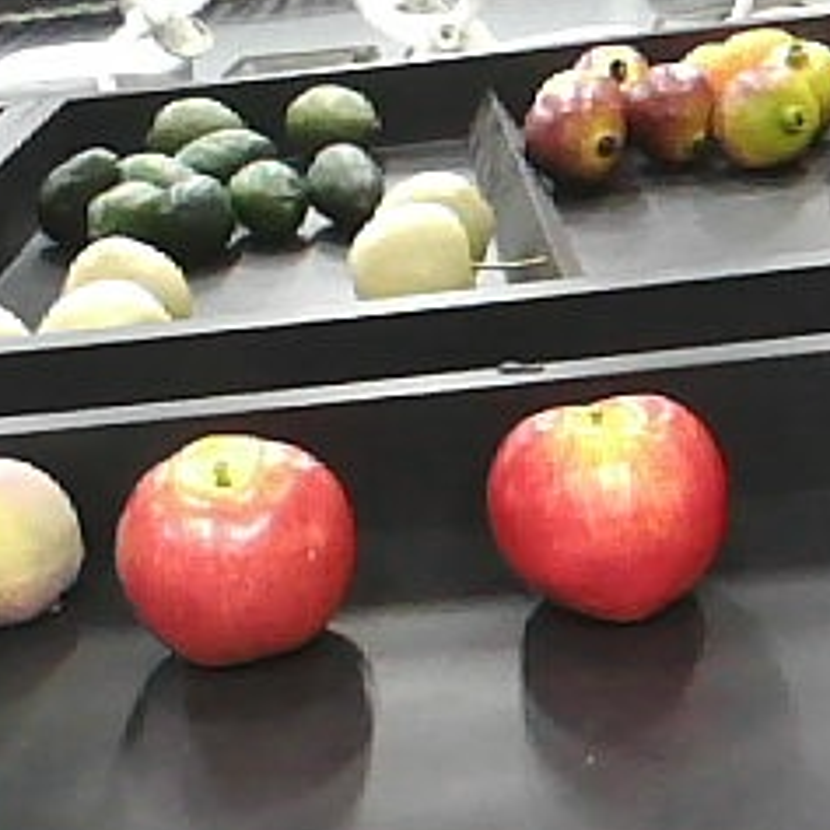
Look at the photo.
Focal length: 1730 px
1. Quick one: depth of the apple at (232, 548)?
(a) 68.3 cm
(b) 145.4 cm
a
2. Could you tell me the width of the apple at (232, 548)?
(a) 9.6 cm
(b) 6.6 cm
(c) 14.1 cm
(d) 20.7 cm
a
